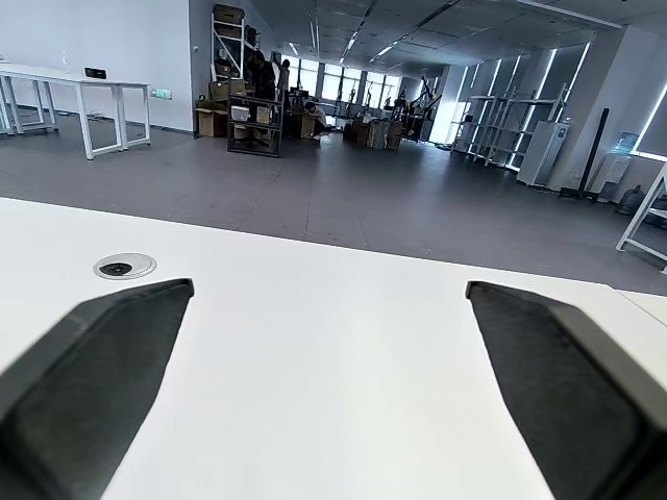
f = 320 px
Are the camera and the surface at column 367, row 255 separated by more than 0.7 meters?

No

